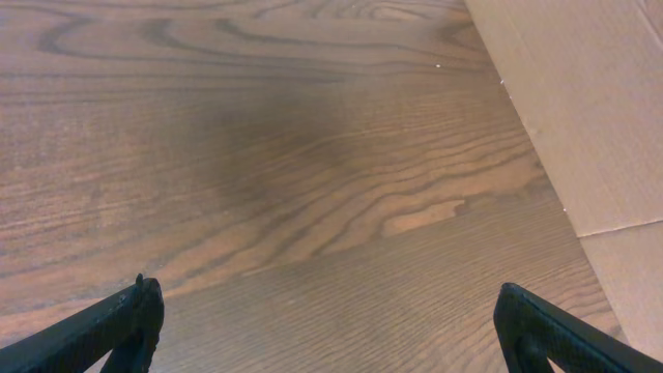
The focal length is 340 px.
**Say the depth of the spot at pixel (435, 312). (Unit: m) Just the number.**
0.346

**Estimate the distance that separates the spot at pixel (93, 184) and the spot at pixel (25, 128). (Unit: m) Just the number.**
0.075

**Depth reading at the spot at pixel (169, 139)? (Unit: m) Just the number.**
0.323

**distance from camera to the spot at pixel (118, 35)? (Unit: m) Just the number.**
0.341

